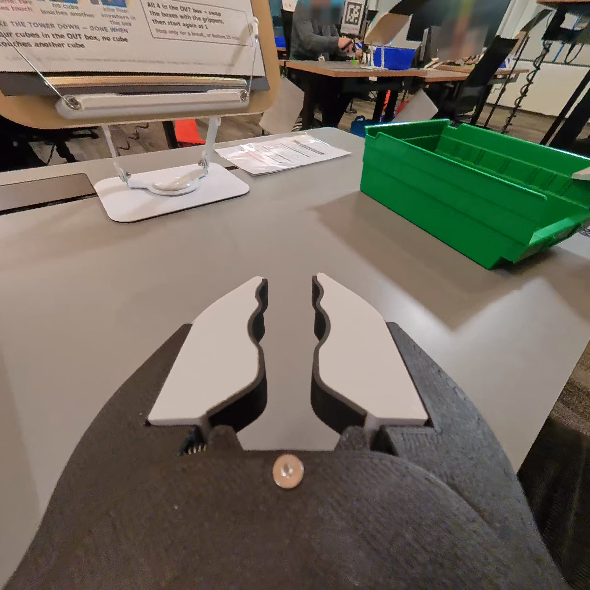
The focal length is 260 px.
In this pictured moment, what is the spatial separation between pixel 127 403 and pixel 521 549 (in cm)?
8.6

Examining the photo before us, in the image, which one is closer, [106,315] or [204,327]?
[204,327]

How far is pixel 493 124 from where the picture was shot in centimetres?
405.7

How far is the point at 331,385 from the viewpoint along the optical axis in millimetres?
71

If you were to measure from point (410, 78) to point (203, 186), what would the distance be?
9.794 feet

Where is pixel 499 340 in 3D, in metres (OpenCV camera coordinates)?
(0.205, 0.046, 0.257)

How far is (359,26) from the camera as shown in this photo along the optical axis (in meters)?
2.771

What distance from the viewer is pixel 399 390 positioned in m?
0.070

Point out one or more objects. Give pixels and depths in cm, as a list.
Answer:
- tabletop (153,289): 27.7 cm

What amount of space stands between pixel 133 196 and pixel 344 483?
49.3cm

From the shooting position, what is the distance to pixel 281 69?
7.810 ft

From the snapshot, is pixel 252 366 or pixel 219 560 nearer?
pixel 219 560

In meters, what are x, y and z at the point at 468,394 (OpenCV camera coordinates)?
(0.146, 0.084, 0.215)

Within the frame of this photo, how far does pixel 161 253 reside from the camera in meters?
0.322

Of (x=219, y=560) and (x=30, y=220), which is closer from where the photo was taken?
(x=219, y=560)

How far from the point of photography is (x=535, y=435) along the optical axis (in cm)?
19.5

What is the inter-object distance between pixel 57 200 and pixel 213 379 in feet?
1.663

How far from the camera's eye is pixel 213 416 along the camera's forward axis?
63 mm
